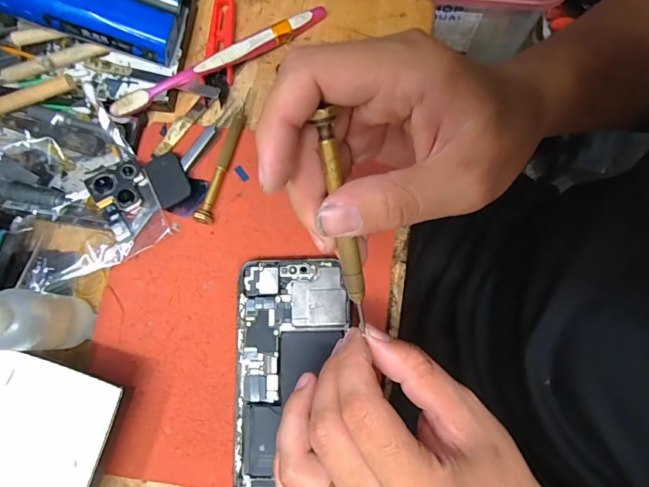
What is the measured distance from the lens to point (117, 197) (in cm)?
30.9

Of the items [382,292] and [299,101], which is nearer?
[299,101]

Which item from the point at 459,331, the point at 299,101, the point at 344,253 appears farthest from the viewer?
the point at 459,331

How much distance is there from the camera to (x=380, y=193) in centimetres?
16.8

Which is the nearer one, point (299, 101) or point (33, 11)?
point (299, 101)

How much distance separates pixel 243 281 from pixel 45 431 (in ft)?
0.488

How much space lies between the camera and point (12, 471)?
26.1cm

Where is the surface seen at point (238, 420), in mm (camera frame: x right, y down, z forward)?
(-56, 116, 285)

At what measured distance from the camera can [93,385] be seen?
25.9 centimetres

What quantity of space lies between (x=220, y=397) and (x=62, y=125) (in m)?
0.237

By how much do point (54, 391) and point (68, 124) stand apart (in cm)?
19.6

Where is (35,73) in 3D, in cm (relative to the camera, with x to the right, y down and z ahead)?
(-23.3, -13.7, 34.8)

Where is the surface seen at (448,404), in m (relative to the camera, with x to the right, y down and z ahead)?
(0.060, 0.078, 0.211)

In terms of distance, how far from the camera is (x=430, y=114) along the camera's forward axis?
16.6 centimetres

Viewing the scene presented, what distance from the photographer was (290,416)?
22.0 centimetres

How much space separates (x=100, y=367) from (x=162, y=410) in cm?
5.4

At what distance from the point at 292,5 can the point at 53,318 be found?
30.4 cm

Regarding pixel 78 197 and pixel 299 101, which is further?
pixel 78 197

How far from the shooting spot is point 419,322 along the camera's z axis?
448mm

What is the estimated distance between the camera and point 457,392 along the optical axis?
0.217 metres

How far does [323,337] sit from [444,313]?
0.195m

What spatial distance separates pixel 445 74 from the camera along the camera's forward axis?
0.158 meters

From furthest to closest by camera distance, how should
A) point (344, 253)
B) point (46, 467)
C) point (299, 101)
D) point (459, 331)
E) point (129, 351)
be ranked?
point (459, 331), point (129, 351), point (46, 467), point (344, 253), point (299, 101)
